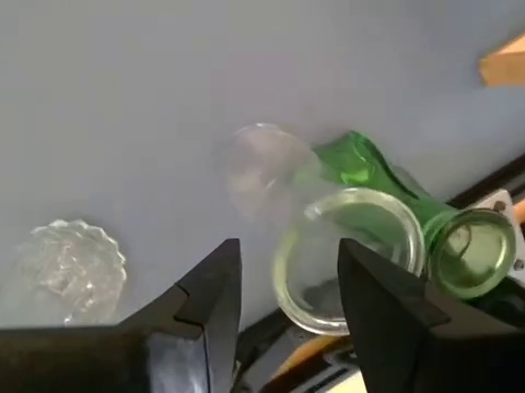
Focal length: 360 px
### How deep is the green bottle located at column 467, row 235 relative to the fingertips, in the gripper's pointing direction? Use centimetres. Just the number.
3.2

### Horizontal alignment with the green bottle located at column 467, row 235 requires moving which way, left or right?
right

